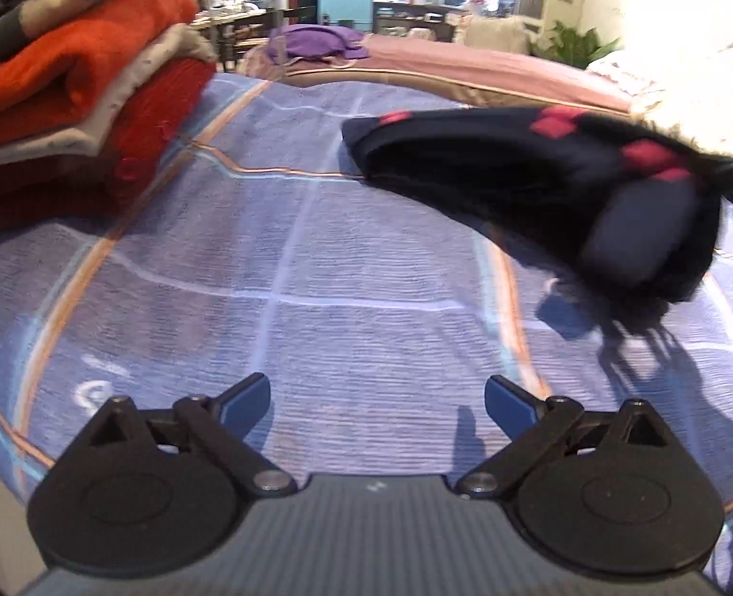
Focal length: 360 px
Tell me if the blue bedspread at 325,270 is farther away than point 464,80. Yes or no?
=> No.
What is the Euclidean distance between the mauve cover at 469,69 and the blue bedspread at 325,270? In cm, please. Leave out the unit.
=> 84.9
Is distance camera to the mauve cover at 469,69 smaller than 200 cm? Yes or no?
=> Yes.
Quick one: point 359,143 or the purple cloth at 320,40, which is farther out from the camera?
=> purple cloth at 320,40
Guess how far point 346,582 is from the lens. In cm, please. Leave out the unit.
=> 3.8
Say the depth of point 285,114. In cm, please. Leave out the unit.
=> 42.1
